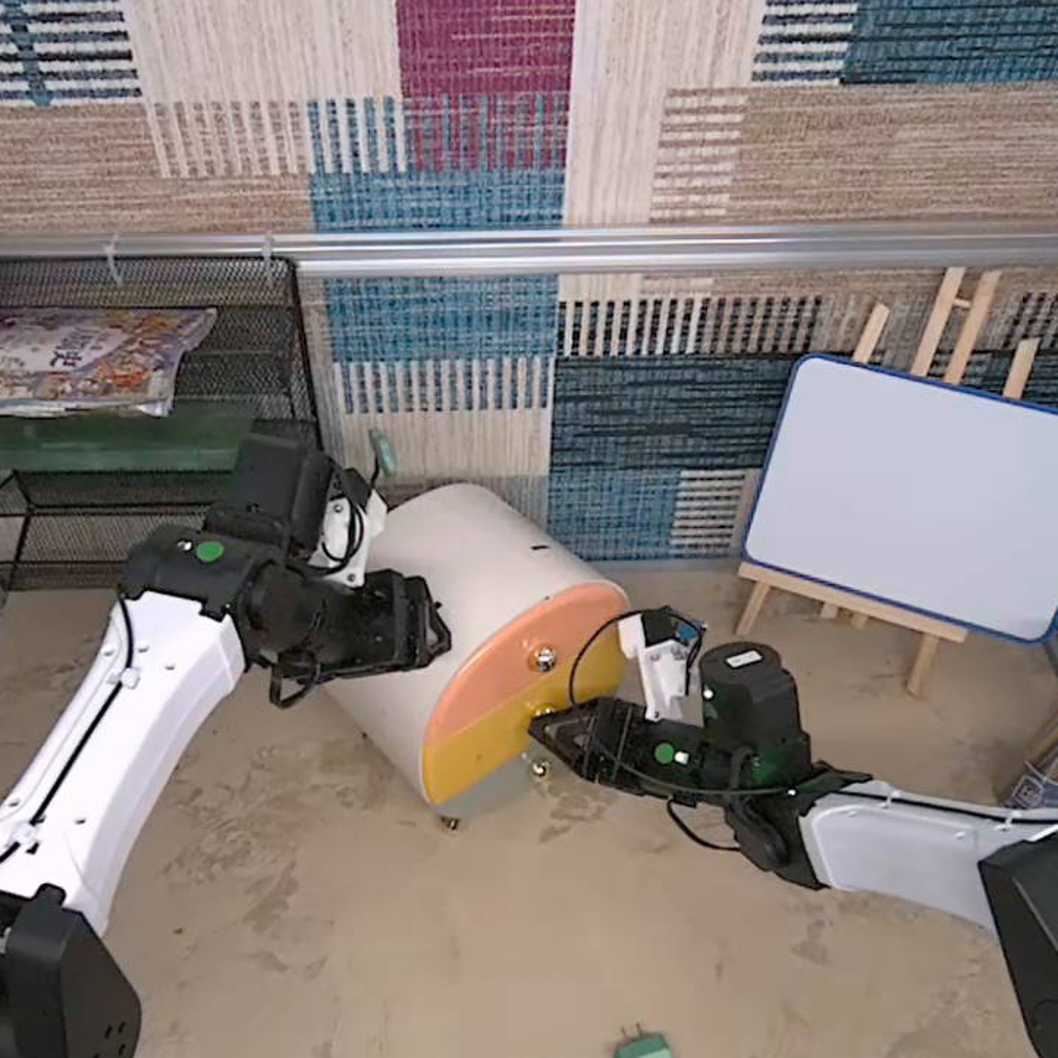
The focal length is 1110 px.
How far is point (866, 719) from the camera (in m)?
1.116
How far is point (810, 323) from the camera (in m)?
1.050
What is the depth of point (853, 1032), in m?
0.902
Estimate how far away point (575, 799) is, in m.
1.048
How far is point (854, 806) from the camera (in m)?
0.696
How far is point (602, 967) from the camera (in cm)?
94.3
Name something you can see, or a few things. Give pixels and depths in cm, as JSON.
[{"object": "colourful snack bag", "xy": [34, 357], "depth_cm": 86.0}, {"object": "black wire shelf rack", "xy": [40, 499], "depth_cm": 117.0}, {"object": "white board on easel", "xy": [979, 512], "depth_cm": 98.9}]
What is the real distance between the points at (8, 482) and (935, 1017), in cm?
100.2
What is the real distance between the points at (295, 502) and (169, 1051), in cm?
49.0
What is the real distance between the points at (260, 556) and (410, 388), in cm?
54.4
